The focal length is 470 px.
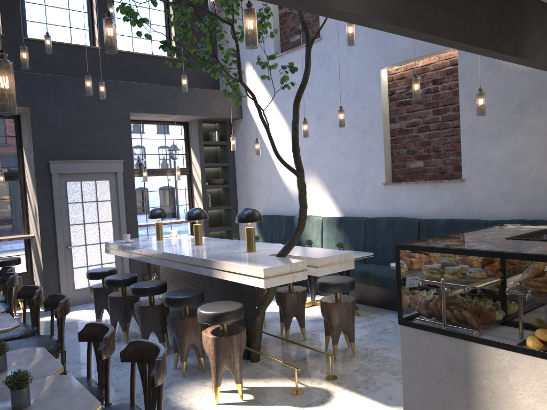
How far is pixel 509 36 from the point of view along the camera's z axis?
3.42 metres

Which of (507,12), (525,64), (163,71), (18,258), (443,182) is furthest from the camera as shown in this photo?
(163,71)

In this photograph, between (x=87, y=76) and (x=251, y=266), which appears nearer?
(x=251, y=266)

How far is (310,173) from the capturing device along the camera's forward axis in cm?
780

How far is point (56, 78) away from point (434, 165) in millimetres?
5586

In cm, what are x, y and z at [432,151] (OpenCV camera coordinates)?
(207, -75, 615)

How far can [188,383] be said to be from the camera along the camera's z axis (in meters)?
4.10

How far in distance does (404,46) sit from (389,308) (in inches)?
134

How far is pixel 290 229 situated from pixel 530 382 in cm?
598

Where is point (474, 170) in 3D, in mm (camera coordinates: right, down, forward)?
(2367, -458, 5575)

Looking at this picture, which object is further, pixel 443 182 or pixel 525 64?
pixel 443 182

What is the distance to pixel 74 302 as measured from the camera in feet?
23.8

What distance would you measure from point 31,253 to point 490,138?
6.82 m

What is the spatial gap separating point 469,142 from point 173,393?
4.25 m

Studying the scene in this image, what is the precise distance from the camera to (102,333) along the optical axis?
298 centimetres

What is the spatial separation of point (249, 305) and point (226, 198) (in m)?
5.20

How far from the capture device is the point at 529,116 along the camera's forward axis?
16.6ft

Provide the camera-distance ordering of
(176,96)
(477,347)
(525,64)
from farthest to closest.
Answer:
1. (176,96)
2. (525,64)
3. (477,347)

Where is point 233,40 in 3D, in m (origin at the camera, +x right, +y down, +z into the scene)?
(-0.77, -3.29, 9.22)

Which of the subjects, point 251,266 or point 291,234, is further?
point 291,234

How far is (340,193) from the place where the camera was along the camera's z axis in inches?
288

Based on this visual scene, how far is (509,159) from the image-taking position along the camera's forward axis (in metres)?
5.25

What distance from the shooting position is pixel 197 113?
28.1ft
